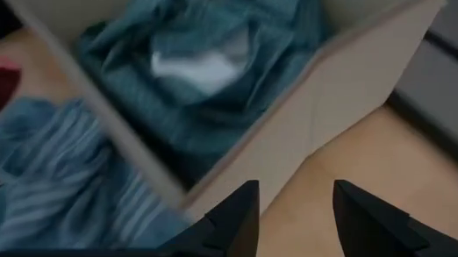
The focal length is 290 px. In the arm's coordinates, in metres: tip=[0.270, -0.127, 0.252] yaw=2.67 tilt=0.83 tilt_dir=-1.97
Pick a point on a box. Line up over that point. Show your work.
Box: pixel (382, 14)
Where the gripper would land: (296, 255)
Error right in the image ≈ 0.070 m
Error up in the image ≈ 0.148 m
Image right, in the arm's axes = (cos(yaw), sin(yaw)) = (cos(2.67), sin(2.67)) = (-0.891, 0.454)
Image up, in the arm's axes = (-sin(yaw), cos(yaw)) = (-0.454, -0.891)
Move = error right × image right + error up × image up = 0.070 × (-0.891, 0.454) + 0.148 × (-0.454, -0.891) = (-0.130, -0.100) m
Target = tip + move = (0.270, -0.127) + (-0.130, -0.100) = (0.140, -0.227) m
Distance to move = √((-0.130)² + (-0.100)²) = 0.164 m
Lined up to begin with (within 0.02 m)? 0.164 ≥ 0.02, so no
